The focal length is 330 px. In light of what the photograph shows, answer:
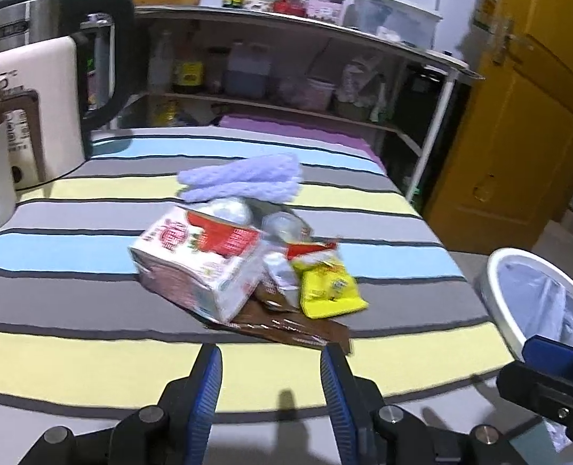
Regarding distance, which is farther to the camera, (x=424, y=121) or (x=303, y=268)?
(x=424, y=121)

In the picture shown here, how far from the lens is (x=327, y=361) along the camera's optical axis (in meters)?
0.106

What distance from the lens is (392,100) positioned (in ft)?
4.138

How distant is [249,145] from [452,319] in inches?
12.89

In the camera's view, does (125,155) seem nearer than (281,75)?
Yes

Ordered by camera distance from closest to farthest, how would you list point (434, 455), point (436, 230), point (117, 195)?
point (434, 455) → point (117, 195) → point (436, 230)

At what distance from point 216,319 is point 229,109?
1175 millimetres

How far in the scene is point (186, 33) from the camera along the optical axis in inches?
39.04

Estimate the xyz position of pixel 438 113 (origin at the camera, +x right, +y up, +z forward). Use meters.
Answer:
(0.481, 0.385, 0.914)

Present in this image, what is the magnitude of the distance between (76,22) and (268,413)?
1.366ft

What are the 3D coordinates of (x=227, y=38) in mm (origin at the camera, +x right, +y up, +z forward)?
(-213, 739, 1069)

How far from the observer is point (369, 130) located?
1.298 meters

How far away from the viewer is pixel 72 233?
23.7 centimetres

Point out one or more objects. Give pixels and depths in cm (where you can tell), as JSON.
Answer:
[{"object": "white bin", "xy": [543, 304], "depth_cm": 36.0}, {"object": "lilac cloth", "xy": [240, 178], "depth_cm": 27.3}, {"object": "kettle", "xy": [47, 106], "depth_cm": 25.6}, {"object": "yellow snack packet", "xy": [331, 290], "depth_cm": 21.6}, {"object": "brown wrapper", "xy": [293, 331], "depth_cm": 19.7}, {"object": "yellow door", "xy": [540, 79]}]

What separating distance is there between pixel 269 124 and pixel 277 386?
108.0cm

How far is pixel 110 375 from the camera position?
150 mm

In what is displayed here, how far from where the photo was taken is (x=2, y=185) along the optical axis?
0.707 ft

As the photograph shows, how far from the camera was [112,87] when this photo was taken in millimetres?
308
